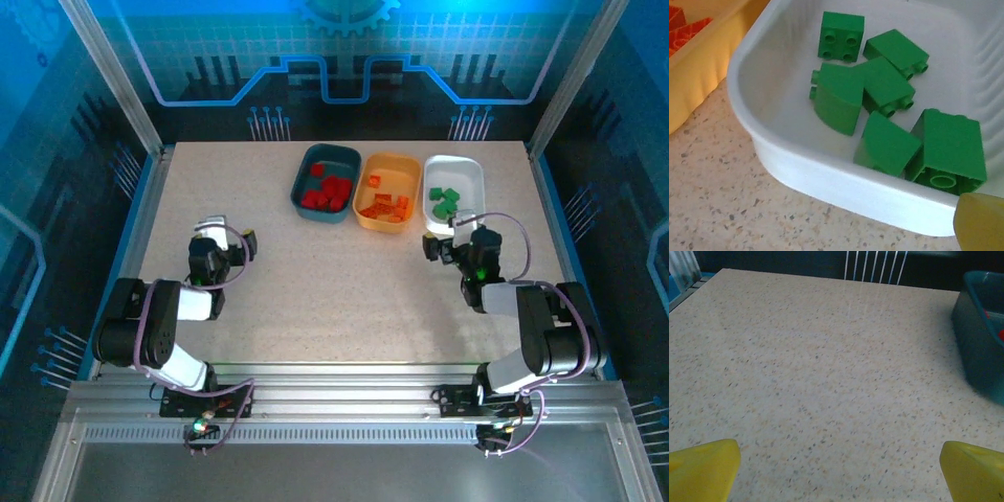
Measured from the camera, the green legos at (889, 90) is 8.4 in away.
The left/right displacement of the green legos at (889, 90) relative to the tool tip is 2.5 in to the right.
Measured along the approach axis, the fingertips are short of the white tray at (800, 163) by 1.5 in.
